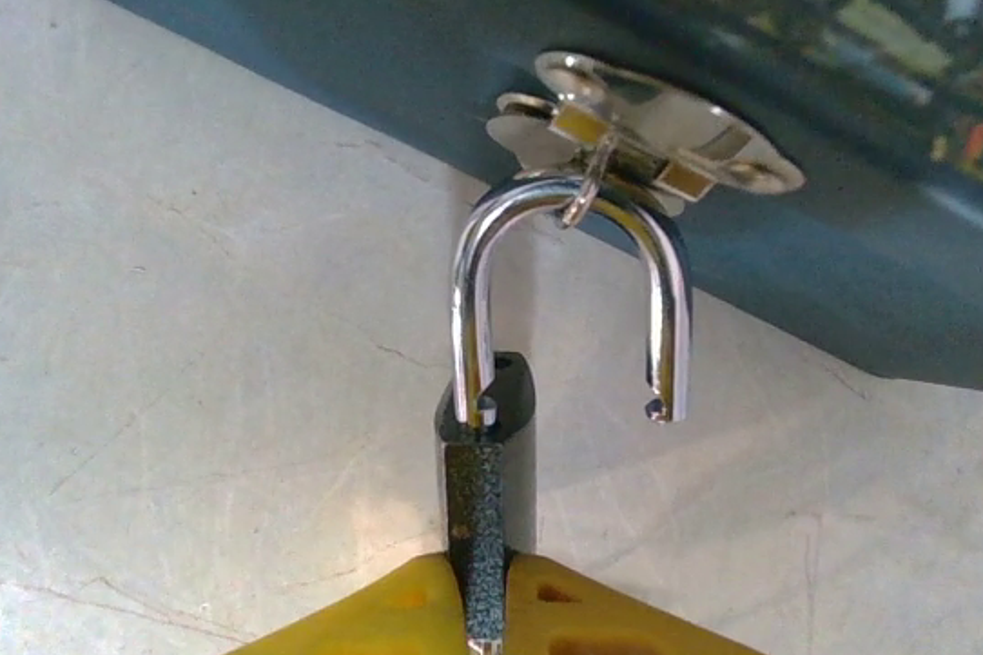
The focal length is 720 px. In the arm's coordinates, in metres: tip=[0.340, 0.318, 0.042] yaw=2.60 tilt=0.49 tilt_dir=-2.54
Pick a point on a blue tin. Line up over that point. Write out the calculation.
Blue tin: pixel (265, 58)
Going straight down, the gripper lands at: (448, 539)
Offset right in the image ≈ -0.027 m
Offset up in the image ≈ 0.074 m
Image right, in the arm's axes = (cos(yaw), sin(yaw)) = (cos(2.60), sin(2.60)) = (-0.857, 0.516)
Image up, in the arm's axes = (-sin(yaw), cos(yaw)) = (-0.516, -0.857)
Move = offset right × image right + offset up × image up = -0.027 × (-0.857, 0.516) + 0.074 × (-0.516, -0.857) = (-0.015, -0.077) m
Goal = tip + move = (0.340, 0.318) + (-0.015, -0.077) = (0.325, 0.241) m
Length of the move = √((-0.015)² + (-0.077)²) = 0.078 m
Lined up before moving (within 0.02 m)? 0.078 ≥ 0.02, so no
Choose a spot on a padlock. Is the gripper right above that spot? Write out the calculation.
Padlock: pixel (483, 474)
Going straight down, the gripper lands at: (448, 539)
Offset right in the image ≈ -0.001 m
Offset up in the image ≈ 0.018 m
Image right, in the arm's axes = (cos(yaw), sin(yaw)) = (cos(2.60), sin(2.60)) = (-0.857, 0.516)
Image up, in the arm's axes = (-sin(yaw), cos(yaw)) = (-0.516, -0.857)
Move = offset right × image right + offset up × image up = -0.001 × (-0.857, 0.516) + 0.018 × (-0.516, -0.857) = (-0.008, -0.016) m
Goal = tip + move = (0.340, 0.318) + (-0.008, -0.016) = (0.332, 0.302) m
Length of the move = √((-0.008)² + (-0.016)²) = 0.018 m
Lined up (within 0.02 m)? 0.018 < 0.02, so yes
